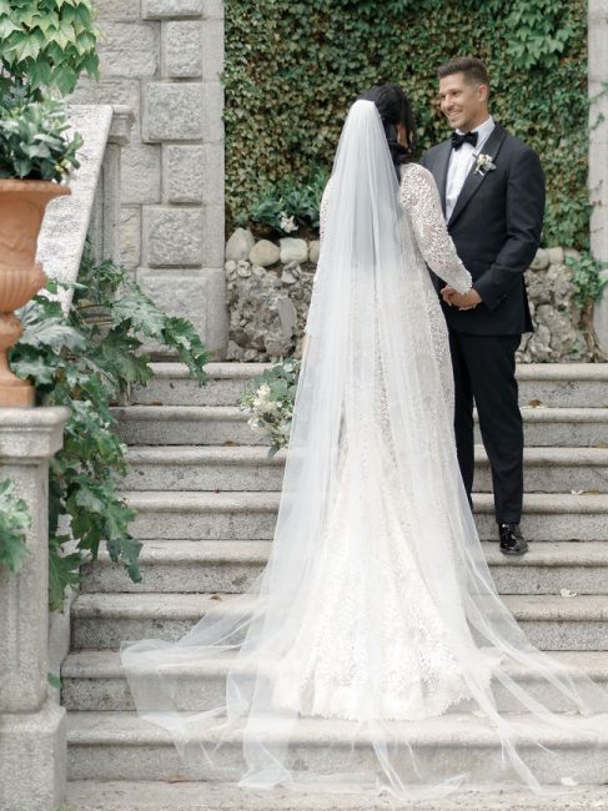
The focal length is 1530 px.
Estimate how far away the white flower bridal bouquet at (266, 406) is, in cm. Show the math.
Edges: (286, 357), (271, 456)
Actual size ≈ 38.0 cm
Apparent size = sqrt((286 - 271)^2 + (456 - 357)^2) = 100 px
Distance from the camera = focal length * actual size / apparent size = 1530 * 38.0 / 100 = 581.4 cm
